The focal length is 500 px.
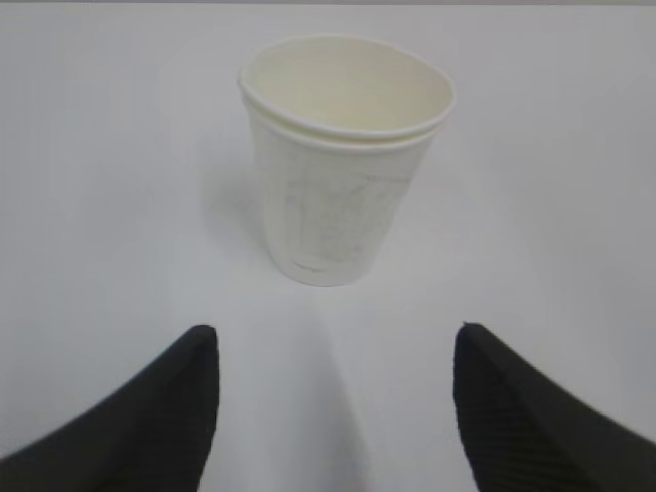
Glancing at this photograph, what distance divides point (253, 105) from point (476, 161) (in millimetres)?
174

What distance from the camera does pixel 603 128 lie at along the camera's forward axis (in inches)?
13.44

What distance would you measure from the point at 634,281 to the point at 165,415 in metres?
0.235

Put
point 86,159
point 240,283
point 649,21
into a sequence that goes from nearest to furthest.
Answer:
point 240,283, point 86,159, point 649,21

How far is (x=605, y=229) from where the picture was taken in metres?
0.268

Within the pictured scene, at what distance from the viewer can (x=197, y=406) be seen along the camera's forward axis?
0.101 m

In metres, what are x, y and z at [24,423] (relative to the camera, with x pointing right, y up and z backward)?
(-0.098, -0.063, -0.164)

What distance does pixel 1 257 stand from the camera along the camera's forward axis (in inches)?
8.26

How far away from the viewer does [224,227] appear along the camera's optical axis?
23.8 cm

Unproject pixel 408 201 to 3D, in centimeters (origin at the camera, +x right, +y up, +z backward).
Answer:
(4.3, 1.5, -26.7)

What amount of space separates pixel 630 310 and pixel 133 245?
0.735 ft

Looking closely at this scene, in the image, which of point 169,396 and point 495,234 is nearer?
point 169,396

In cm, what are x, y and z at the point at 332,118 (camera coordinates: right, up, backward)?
(0.2, 4.7, -21.3)

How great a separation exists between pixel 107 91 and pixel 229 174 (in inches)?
4.11

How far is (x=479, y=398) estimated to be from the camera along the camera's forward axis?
0.333 ft

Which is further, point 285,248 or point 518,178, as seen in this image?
point 518,178

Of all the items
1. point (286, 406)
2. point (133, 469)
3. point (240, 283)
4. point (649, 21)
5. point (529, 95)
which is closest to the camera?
point (133, 469)

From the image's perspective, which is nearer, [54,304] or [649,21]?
[54,304]

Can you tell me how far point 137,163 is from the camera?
262mm

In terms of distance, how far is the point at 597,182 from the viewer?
0.296 metres

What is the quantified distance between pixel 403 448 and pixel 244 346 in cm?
6.8

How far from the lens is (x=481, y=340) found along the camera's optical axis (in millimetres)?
106

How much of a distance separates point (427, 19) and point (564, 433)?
423mm
